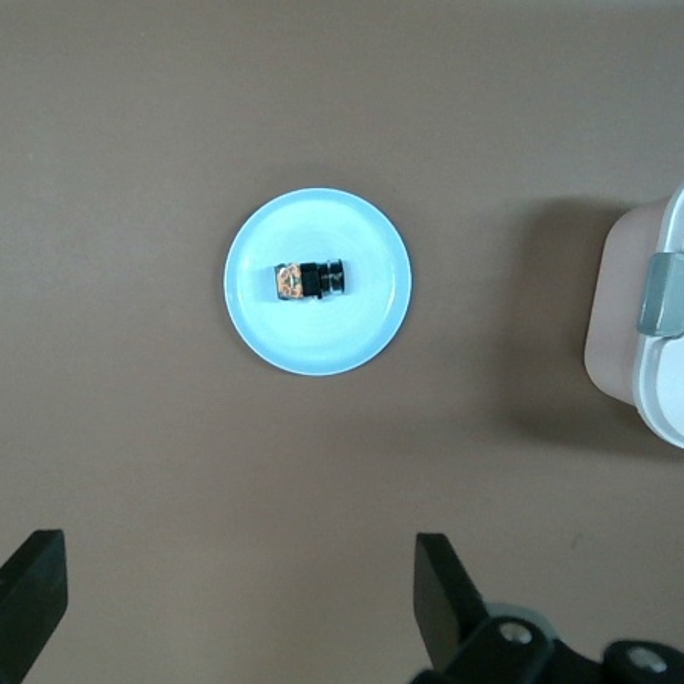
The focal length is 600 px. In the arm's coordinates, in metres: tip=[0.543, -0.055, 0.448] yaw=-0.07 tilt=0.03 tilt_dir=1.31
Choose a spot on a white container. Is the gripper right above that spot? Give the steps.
White container: at (675, 328)
Going straight down, the gripper lands at: (265, 377)
Gap right in the picture ≈ 0.321 m
Gap up in the picture ≈ 0.050 m
Picture right, in the arm's axes = (cos(yaw), sin(yaw)) = (cos(-0.07), sin(-0.07)) = (0.998, -0.070)
Picture up, in the arm's axes = (-sin(yaw), cos(yaw)) = (0.070, 0.998)
Move = gap right · picture right + gap up · picture up = 0.321 · (0.998, -0.070) + 0.050 · (0.070, 0.998) = (0.324, 0.027) m
New position = tip + move = (0.543, -0.055) + (0.324, 0.027) = (0.867, -0.028) m
Length of the move = √(0.324² + 0.027²) = 0.325 m
Lined up (within 0.02 m)? 0.325 ≥ 0.02, so no
